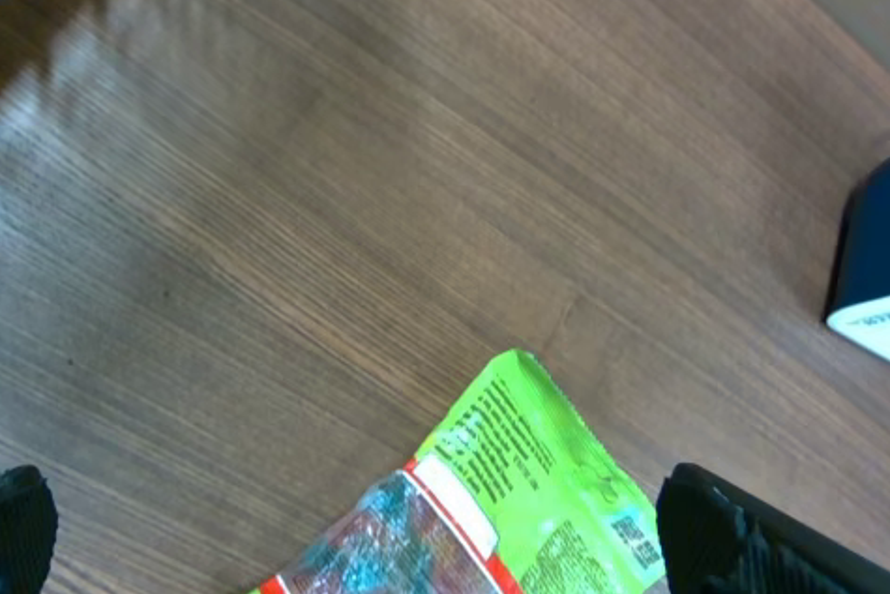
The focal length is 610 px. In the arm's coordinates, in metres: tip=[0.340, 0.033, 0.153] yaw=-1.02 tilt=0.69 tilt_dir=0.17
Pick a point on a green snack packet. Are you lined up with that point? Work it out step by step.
Green snack packet: pixel (504, 533)
Where the gripper would land, going straight down: (237, 433)
Error right in the image ≈ 0.112 m
Error up in the image ≈ -0.042 m
Image right, in the arm's axes = (cos(yaw), sin(yaw)) = (cos(-1.02), sin(-1.02)) = (0.523, -0.852)
Image up, in the arm's axes = (-sin(yaw), cos(yaw)) = (0.852, 0.523)
Move = error right × image right + error up × image up = 0.112 × (0.523, -0.852) + (-0.042) × (0.852, 0.523) = (0.023, -0.117) m
New position = tip + move = (0.340, 0.033) + (0.023, -0.117) = (0.363, -0.084) m
Distance to move = √(0.023² + (-0.117)²) = 0.119 m
Lined up (within 0.02 m)? 0.119 ≥ 0.02, so no
